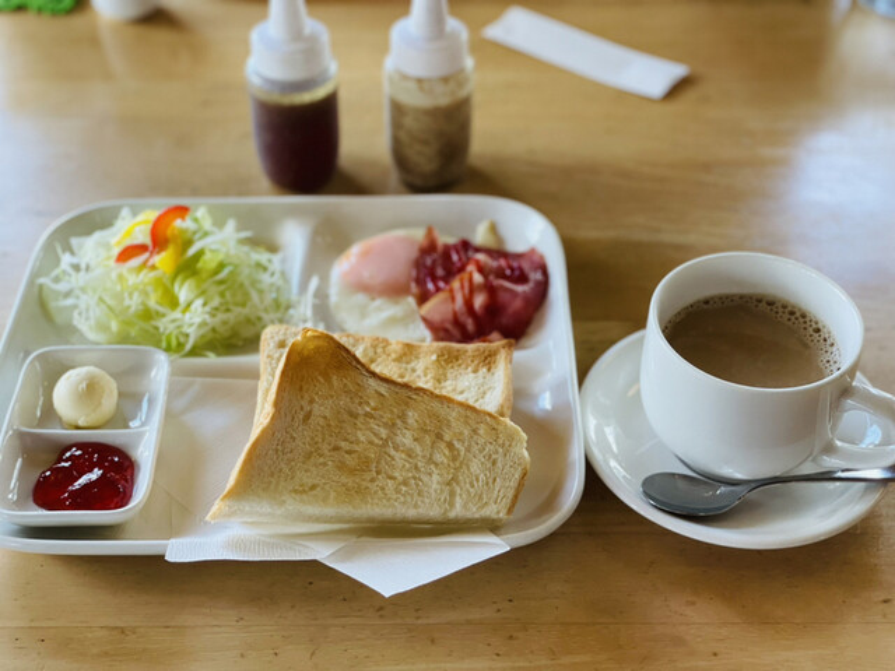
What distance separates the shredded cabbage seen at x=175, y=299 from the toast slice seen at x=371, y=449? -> 16.6 cm
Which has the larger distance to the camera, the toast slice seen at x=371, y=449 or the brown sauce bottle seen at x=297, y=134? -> the brown sauce bottle
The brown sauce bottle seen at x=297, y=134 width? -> 5.3 cm
